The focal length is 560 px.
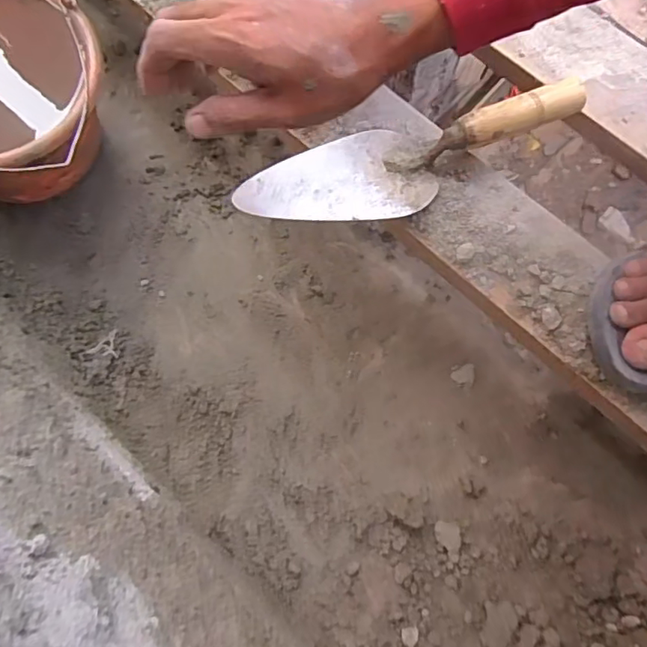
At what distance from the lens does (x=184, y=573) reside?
0.41 metres

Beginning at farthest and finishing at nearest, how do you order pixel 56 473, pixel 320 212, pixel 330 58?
pixel 320 212 > pixel 56 473 > pixel 330 58

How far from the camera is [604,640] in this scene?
55.2cm

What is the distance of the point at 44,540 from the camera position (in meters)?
0.34

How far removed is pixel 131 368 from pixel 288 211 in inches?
10.69

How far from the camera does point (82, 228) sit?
645 millimetres

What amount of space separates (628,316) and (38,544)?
431 mm

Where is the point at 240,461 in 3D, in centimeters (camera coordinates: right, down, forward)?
(-8.2, 13.1, 58.1)

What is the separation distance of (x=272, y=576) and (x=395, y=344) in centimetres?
25.1

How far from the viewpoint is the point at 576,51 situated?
1.697 feet

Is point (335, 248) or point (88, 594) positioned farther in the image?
point (335, 248)

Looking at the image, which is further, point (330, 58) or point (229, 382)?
point (229, 382)

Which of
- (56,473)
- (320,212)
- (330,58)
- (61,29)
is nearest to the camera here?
(330,58)

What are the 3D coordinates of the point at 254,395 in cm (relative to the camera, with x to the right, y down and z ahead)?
(-7.3, 7.2, 61.2)

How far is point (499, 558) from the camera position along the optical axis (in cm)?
57.8

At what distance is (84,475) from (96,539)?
0.225 feet

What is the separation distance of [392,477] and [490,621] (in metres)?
0.15

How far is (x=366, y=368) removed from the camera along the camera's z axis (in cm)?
62.1

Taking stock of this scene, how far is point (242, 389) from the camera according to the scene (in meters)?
0.61

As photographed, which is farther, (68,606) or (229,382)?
(229,382)

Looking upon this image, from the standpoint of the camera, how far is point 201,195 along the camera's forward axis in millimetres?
664

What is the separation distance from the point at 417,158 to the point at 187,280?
0.977ft

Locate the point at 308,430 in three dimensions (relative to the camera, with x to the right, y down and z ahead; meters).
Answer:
(-0.015, 0.107, 0.606)
